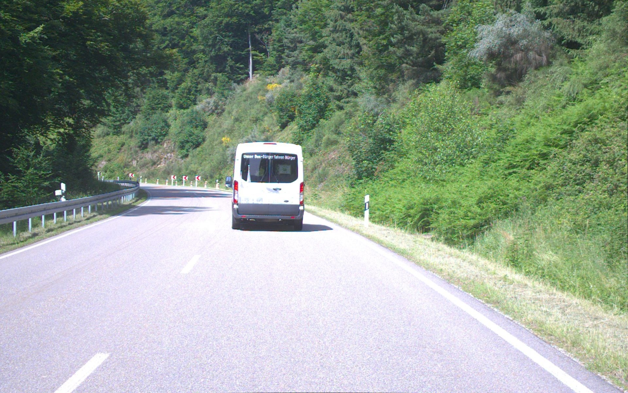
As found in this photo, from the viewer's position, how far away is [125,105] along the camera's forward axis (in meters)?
77.6

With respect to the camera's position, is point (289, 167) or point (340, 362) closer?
point (340, 362)

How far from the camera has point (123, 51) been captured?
7105 centimetres

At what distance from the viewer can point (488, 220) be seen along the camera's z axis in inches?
1057

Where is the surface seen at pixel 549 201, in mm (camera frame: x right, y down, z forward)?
(5530, 215, 26074)

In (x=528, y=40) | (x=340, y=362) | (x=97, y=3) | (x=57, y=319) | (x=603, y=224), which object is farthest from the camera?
(x=97, y=3)

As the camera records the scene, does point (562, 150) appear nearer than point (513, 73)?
Yes

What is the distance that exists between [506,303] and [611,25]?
27.3 m

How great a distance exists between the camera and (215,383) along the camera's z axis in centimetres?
838

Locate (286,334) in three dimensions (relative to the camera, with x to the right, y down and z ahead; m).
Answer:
(-0.25, 1.37, 10.95)

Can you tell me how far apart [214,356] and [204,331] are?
5.21 ft

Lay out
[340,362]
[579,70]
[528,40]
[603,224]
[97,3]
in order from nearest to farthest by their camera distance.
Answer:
[340,362], [603,224], [579,70], [528,40], [97,3]

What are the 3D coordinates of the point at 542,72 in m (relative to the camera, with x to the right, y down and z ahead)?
(8.75, -4.52, 42.42)

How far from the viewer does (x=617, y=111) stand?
27.6 m

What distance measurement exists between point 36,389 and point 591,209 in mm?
16353

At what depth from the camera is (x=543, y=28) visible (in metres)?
45.9

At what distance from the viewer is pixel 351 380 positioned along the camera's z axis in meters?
8.50

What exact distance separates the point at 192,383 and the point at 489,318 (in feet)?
16.0

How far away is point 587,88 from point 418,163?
29.3 ft

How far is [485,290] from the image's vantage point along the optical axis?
1548cm

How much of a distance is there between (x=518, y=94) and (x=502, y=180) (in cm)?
1433

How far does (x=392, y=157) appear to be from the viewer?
53.0 m

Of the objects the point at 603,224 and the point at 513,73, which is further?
the point at 513,73
